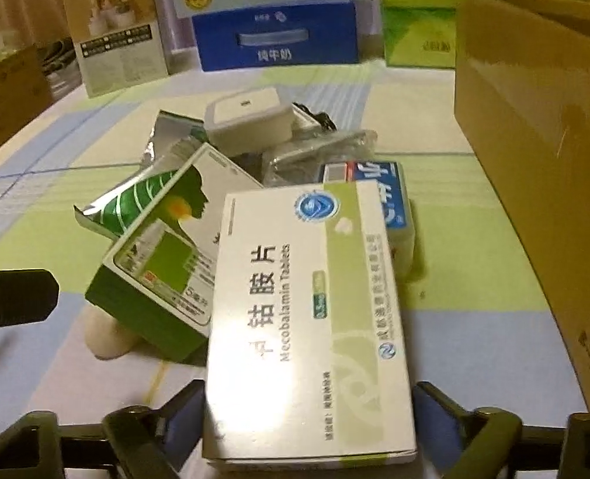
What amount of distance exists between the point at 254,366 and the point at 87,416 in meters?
0.100

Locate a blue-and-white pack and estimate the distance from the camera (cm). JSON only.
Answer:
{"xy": [393, 196], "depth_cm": 23.3}

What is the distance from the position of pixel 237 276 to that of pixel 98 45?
569mm

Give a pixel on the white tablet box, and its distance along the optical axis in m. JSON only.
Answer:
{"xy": [311, 325], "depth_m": 0.141}

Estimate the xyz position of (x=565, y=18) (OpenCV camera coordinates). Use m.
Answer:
(0.237, -0.207, 0.301)

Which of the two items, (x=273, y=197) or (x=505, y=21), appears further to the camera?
(x=505, y=21)

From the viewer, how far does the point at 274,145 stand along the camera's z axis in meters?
0.310

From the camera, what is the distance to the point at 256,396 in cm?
12.7

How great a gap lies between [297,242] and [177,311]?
0.059 meters

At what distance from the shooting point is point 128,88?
1.982 feet

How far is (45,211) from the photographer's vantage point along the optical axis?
1.126 ft

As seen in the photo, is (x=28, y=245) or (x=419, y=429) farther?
(x=28, y=245)

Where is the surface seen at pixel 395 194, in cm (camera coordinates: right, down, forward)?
(5.4, -2.5, 23.4)

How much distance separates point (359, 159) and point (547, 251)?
13.0 cm

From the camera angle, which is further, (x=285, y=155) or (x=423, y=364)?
(x=285, y=155)

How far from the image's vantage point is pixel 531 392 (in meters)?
0.158

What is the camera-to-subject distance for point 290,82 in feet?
1.680

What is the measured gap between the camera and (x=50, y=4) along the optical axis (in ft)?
4.762

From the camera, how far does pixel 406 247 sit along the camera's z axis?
0.214m
